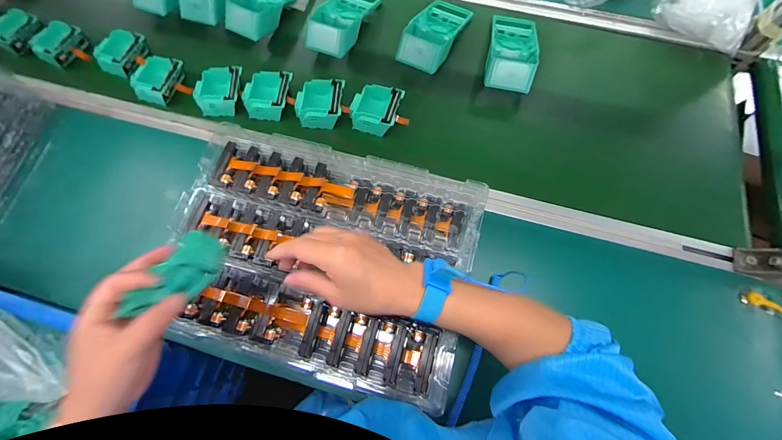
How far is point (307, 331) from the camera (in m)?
0.403
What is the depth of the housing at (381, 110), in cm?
56.2
